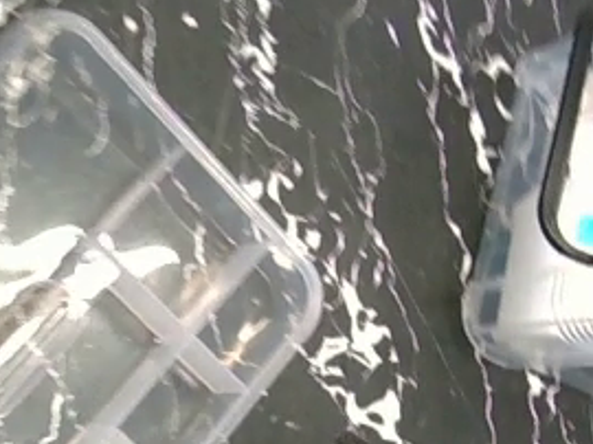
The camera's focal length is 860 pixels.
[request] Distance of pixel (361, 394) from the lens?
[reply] 37.6cm
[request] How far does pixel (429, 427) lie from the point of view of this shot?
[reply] 39.2cm
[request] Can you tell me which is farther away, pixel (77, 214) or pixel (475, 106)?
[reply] pixel (475, 106)
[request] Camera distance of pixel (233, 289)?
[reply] 35.2cm
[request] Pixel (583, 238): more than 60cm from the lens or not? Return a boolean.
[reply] false
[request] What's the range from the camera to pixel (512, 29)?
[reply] 46.1cm
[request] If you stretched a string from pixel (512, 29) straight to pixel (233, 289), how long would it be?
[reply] 20.6cm
